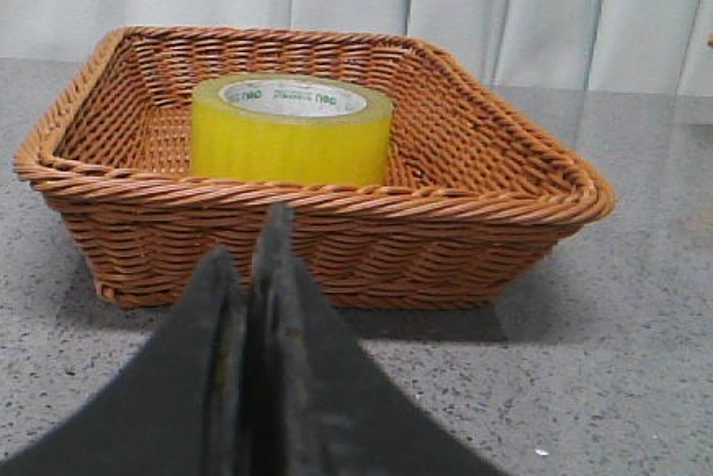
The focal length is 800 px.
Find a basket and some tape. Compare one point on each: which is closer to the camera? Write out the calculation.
Basket: at (502, 206), depth ≈ 30.0 cm
Tape: at (265, 125), depth ≈ 39.3 cm
Comparison: 30.0 < 39.3
Closer to the camera: basket
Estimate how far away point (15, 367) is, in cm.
29.4
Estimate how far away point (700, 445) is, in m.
0.275
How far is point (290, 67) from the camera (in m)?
0.613
